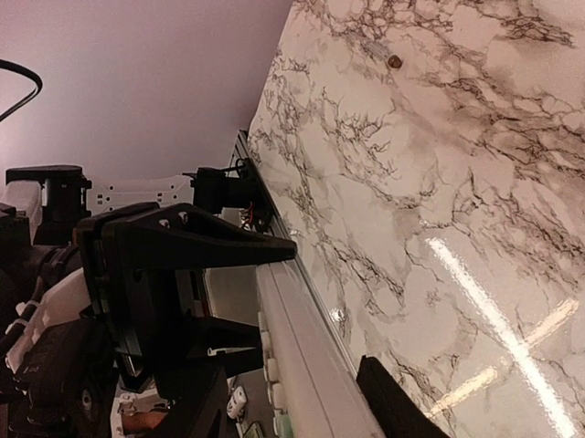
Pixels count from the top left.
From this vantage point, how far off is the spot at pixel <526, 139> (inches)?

7.0

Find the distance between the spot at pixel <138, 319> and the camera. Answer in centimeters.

13.3

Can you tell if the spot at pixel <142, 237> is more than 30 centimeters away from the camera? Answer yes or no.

No.

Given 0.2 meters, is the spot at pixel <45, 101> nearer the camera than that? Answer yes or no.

No.

